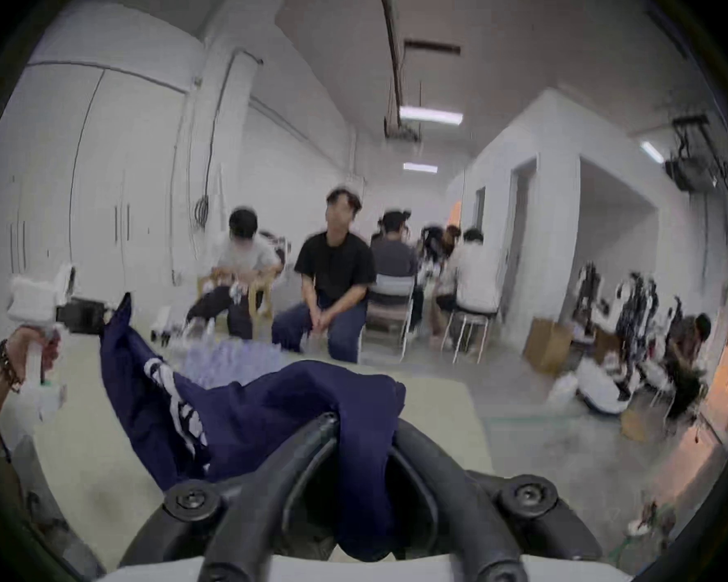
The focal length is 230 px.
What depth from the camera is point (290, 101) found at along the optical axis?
3831mm

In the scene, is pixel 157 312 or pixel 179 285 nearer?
pixel 157 312

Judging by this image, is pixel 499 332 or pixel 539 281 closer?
pixel 539 281

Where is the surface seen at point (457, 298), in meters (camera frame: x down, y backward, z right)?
(0.058, -1.928, 0.811)

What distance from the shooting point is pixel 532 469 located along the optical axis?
826 millimetres

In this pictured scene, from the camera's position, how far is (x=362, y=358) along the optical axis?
6.506 feet

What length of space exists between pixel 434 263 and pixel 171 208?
131.09 inches

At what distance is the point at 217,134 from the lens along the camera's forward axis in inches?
69.32

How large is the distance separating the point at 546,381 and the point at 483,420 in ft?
3.323

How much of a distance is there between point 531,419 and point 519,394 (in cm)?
31.5

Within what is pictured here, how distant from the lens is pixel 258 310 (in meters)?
1.574

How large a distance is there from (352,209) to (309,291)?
1.882ft

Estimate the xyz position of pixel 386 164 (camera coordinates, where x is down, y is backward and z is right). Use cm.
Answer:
(-483.2, -806.3, 88.7)

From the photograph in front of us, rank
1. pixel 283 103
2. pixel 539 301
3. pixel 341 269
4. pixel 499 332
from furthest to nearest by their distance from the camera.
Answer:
pixel 283 103, pixel 499 332, pixel 539 301, pixel 341 269

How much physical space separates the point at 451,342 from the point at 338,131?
797.1cm

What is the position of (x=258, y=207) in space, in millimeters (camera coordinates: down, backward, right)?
(-1562, -3869, -1941)

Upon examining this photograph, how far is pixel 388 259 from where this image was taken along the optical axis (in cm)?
179.5

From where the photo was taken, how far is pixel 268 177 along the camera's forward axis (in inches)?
155.78

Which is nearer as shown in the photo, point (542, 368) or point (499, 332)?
point (542, 368)

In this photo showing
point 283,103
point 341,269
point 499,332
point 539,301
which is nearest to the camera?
point 341,269

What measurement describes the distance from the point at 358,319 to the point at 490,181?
3.976m

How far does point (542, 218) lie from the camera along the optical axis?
204.4 cm

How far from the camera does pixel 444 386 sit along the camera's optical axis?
2.972ft
